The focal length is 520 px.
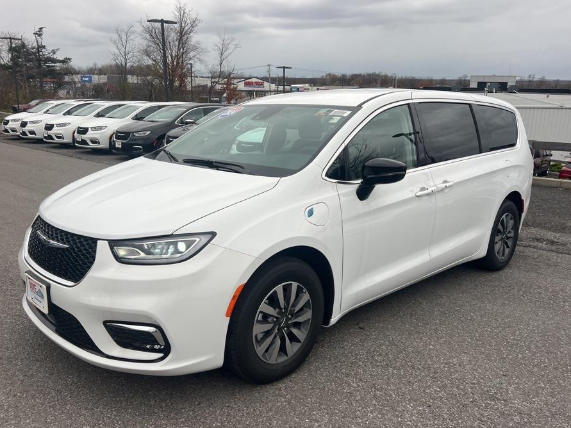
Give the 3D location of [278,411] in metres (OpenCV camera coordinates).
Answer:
(-0.04, 1.09, 2.85)

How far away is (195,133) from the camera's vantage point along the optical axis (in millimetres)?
4414

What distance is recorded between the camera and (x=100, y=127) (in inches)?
613

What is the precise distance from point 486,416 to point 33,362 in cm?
275

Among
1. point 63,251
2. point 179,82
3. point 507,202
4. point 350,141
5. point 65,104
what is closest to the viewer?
point 63,251

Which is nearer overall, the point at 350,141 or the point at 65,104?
the point at 350,141

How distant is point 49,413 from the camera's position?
277 cm

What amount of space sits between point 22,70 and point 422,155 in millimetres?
54862

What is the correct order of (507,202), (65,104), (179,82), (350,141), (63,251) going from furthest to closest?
(179,82) > (65,104) > (507,202) > (350,141) > (63,251)

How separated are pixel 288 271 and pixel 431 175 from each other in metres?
1.65

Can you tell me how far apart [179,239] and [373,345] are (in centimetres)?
172

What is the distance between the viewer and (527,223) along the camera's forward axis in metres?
7.21

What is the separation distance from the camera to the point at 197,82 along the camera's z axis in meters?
60.9

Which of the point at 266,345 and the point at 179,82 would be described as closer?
the point at 266,345

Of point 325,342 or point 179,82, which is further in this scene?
point 179,82

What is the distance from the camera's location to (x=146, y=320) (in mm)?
2590

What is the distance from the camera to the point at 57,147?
1765 centimetres

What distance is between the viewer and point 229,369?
295 centimetres

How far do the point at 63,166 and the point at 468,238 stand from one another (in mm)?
10778

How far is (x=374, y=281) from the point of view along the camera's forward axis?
3644 millimetres

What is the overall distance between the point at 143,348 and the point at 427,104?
2.94m

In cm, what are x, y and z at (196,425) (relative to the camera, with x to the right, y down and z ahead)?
(-47, 112, 272)

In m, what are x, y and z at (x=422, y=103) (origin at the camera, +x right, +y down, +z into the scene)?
(1.11, -0.90, 4.19)
